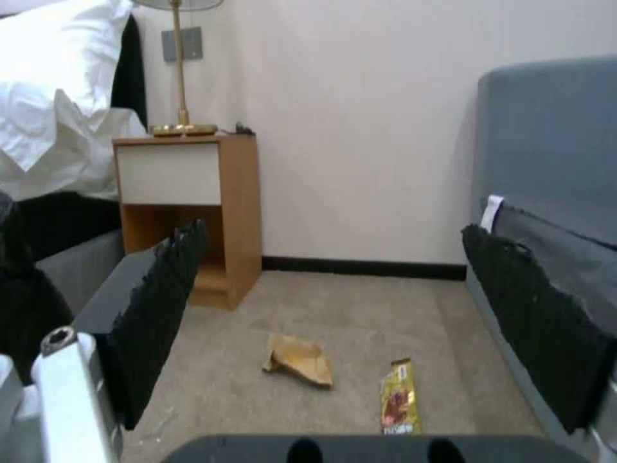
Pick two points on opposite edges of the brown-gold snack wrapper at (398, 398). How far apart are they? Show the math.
Physical span ≈ 7.5 cm
Endpoints: (380, 401), (415, 396)
Span in pixels = √((415 - 380)² + (401 - 396)²) = 35 px
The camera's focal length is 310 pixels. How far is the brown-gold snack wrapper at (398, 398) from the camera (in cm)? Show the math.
Distance from the camera = focal length · physical span / span in pixels = 310 · 7.5 / 35 = 66.4 cm
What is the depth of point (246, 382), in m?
0.76
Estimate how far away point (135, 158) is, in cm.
103.0
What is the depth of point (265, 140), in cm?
129.0
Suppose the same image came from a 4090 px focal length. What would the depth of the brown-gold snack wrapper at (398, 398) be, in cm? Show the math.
Distance from the camera = focal length · physical span / span in pixels = 4090 · 7.5 / 35 = 876.4 cm
